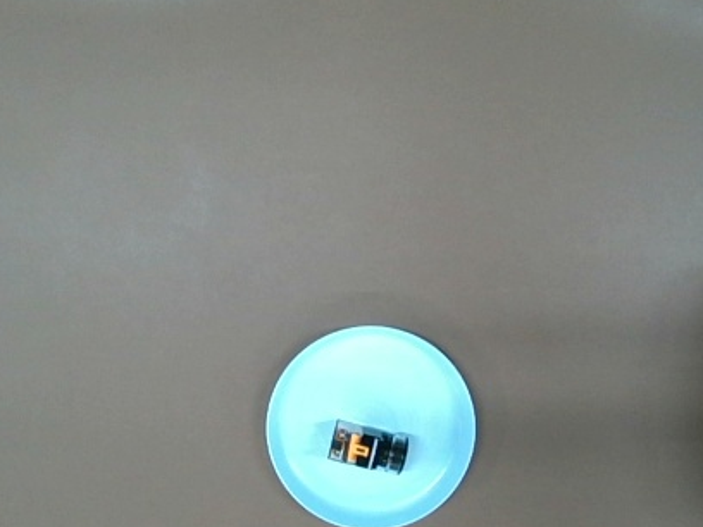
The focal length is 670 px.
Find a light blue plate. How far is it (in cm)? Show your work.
Position in the image: (371, 376)
Opposite edges: (266, 427), (474, 427)
Size in pixels = 474 - 266 = 208 px
Actual size: about 18.6 cm
Depth = focal length * actual size / size in pixels = 670 * 18.6 / 208 = 59.9 cm
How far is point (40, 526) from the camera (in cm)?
62.6
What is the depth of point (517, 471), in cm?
61.5
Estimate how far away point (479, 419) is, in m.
0.611
